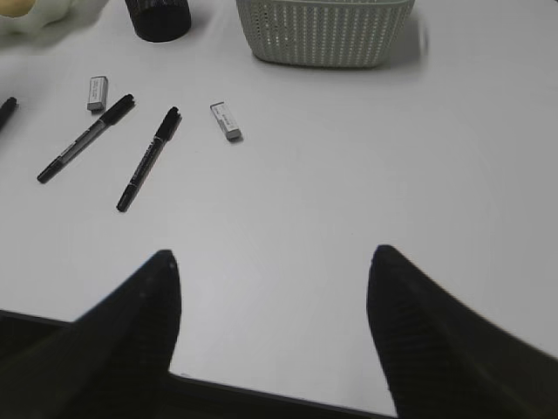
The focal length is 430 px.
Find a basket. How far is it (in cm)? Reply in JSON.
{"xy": [297, 32], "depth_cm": 48.2}
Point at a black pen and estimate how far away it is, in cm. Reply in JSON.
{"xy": [111, 117], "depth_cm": 47.0}
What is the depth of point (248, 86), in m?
0.509
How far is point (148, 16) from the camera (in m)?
0.545
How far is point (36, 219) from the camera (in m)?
0.404
